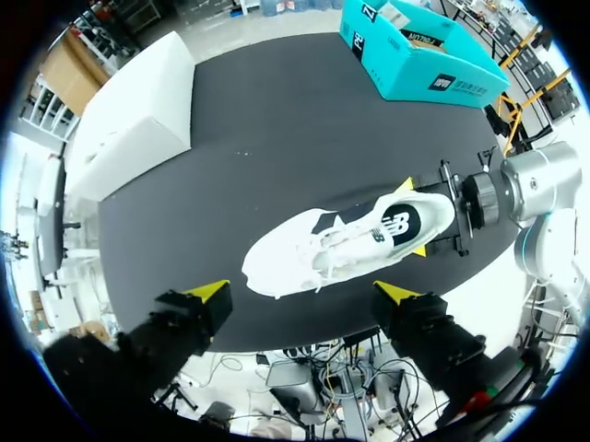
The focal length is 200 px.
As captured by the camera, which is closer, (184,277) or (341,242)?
(341,242)

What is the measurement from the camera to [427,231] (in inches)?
8.95

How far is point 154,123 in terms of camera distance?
0.687 ft

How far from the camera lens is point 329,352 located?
33.84 inches

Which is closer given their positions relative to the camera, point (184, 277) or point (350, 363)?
point (184, 277)

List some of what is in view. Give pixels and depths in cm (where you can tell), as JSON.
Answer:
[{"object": "teal shoebox", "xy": [424, 65]}, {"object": "sneaker", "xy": [313, 253], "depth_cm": 22.4}, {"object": "white box", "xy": [139, 110]}]

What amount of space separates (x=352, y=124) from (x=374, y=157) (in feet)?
0.238

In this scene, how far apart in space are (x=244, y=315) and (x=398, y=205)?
0.304m

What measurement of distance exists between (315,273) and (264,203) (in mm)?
145

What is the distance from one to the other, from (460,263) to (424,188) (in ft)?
0.646

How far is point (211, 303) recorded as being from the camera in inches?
2.98

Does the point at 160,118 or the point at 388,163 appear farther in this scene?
the point at 388,163

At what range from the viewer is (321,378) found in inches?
30.55

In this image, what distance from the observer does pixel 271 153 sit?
12.47 inches

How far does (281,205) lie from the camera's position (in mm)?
307

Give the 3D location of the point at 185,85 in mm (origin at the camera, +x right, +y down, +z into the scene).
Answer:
(-257, -300, 308)

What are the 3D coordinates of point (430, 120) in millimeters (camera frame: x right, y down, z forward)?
(286, -212, 313)

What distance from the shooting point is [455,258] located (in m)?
0.286
